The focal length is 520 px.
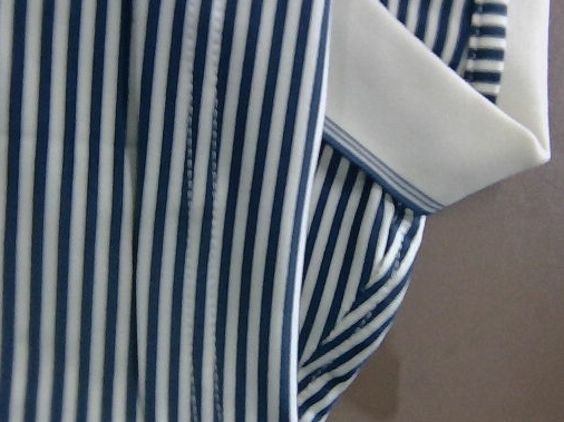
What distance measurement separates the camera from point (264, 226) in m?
0.137

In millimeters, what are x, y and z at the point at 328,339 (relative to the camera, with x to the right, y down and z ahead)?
(14, 38, 153)

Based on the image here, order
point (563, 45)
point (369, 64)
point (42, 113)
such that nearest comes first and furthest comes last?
point (42, 113)
point (369, 64)
point (563, 45)

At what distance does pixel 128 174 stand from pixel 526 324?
14.3cm

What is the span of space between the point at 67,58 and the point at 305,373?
109mm

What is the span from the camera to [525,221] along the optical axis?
17.8 cm

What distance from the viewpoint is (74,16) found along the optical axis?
12.4cm

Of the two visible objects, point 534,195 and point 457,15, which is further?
point 534,195

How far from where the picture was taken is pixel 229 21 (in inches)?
5.01

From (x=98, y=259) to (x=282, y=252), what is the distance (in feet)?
0.156

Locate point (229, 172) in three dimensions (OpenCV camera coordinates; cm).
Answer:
(-1.4, -1.0, 13.4)

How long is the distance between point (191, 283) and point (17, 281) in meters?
0.043

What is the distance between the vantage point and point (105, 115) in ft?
0.425

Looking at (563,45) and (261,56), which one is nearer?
(261,56)

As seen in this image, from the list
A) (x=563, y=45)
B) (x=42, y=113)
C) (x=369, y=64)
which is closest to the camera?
(x=42, y=113)

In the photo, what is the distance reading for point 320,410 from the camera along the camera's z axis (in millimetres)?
158

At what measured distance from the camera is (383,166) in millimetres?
149

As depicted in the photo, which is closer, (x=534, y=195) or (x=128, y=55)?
(x=128, y=55)

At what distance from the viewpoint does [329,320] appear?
6.02 inches

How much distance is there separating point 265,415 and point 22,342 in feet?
0.218

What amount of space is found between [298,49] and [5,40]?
71 millimetres

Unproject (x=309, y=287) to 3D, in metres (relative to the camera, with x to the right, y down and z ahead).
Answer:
(0.008, 0.022, 0.152)

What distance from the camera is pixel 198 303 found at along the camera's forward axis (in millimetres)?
138
